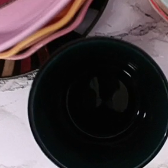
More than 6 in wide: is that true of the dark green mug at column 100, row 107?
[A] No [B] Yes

[A]

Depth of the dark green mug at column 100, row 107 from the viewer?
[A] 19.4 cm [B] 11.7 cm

[A]

